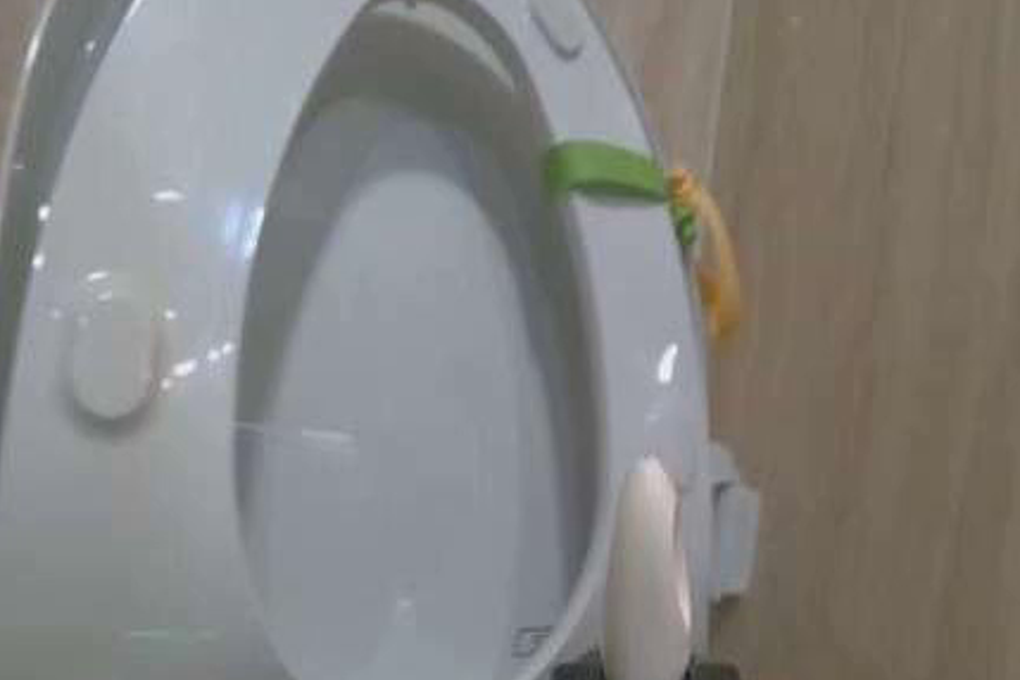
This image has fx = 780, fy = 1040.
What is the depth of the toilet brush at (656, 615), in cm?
17.7
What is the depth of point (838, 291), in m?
0.816
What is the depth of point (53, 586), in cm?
30.3
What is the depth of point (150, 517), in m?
0.318
